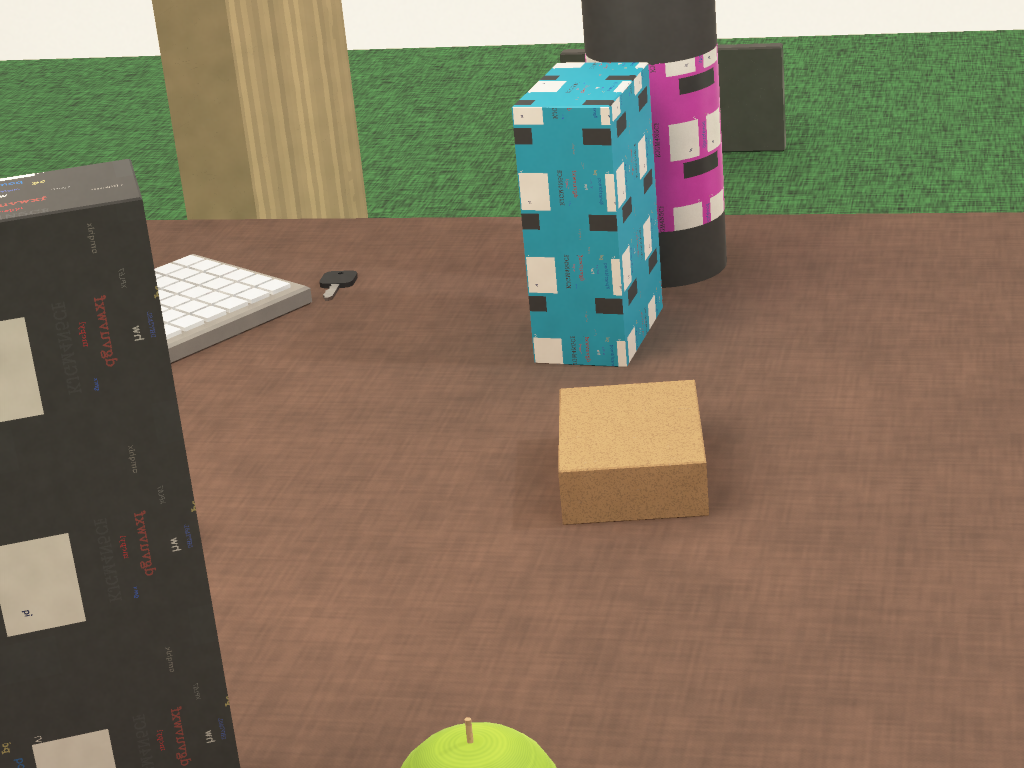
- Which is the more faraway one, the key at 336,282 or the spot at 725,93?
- The spot at 725,93
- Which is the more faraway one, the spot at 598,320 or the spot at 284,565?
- The spot at 598,320
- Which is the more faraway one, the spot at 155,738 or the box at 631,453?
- The box at 631,453
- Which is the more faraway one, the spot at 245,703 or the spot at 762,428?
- The spot at 762,428
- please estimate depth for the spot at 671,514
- 101.6 centimeters
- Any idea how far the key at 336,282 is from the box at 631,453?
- 41.4 centimeters
